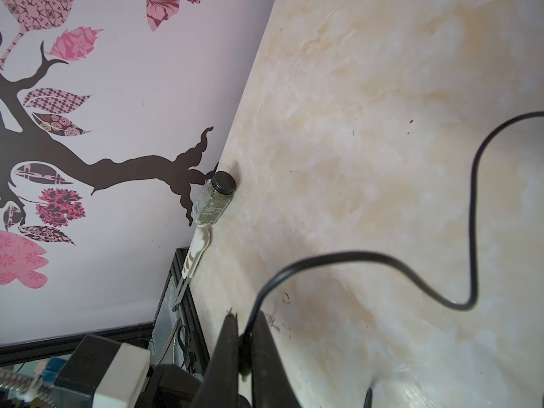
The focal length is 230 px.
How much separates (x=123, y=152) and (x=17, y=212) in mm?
216

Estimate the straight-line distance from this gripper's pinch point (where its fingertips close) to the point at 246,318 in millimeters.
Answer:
276

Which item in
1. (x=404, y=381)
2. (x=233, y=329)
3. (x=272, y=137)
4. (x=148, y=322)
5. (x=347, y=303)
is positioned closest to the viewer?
(x=233, y=329)

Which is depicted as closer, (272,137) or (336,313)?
(336,313)

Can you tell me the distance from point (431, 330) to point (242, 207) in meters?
0.273

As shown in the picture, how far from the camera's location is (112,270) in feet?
1.781

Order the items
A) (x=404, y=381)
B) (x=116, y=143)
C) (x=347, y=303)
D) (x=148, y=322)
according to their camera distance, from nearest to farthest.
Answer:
(x=404, y=381)
(x=347, y=303)
(x=116, y=143)
(x=148, y=322)

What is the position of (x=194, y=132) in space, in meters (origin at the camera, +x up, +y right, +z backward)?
(0.148, -0.172, -0.484)

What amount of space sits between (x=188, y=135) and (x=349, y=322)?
433mm

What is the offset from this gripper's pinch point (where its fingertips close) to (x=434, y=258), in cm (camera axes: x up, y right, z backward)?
(1.0, 13.0, -9.1)

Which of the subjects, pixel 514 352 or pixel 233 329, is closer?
pixel 233 329

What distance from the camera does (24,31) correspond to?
27.9cm

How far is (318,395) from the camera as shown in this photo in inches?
9.69

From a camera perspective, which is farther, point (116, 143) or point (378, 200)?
point (116, 143)

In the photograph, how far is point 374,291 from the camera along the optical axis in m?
0.216

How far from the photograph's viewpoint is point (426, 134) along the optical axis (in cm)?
19.8

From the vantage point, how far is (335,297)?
0.243 meters

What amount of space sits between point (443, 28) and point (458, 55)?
2.7cm

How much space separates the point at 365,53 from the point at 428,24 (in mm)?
54

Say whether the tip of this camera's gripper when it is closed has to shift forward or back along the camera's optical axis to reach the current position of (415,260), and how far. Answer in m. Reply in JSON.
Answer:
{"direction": "forward", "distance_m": 0.100}

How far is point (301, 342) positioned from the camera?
269 millimetres

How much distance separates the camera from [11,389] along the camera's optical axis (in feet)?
0.411

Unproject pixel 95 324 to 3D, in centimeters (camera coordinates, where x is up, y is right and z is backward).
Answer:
(-31.5, -49.8, -59.9)

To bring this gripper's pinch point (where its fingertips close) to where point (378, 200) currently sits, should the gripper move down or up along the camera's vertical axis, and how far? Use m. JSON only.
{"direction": "up", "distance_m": 0.051}

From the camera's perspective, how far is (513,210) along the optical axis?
0.160 meters

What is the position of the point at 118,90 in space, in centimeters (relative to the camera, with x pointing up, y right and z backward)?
(18.9, -27.5, -37.4)

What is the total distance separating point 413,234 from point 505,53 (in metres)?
0.127
